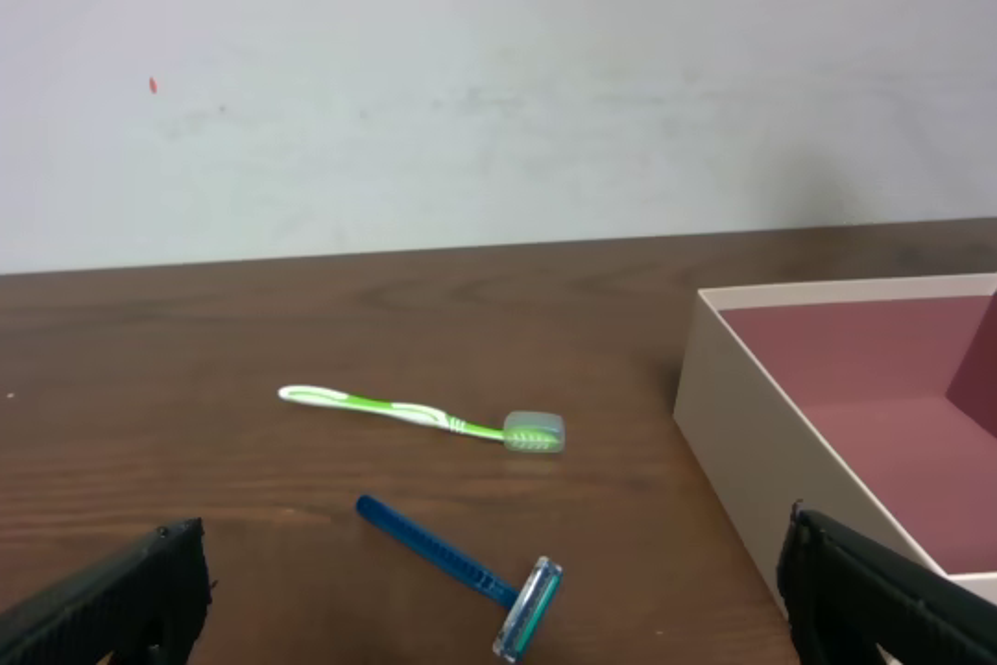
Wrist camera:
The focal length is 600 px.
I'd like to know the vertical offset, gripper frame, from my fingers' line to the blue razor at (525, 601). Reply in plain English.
Looks like 14.5 cm down.
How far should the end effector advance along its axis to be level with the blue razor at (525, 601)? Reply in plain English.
I'd say 11.0 cm.
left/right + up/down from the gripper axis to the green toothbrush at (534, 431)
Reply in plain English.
You'd move 3.1 cm right and 13.6 cm down.
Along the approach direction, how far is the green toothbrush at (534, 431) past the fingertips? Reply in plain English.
Something like 22.3 cm.
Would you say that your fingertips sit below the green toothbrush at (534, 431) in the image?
Yes.
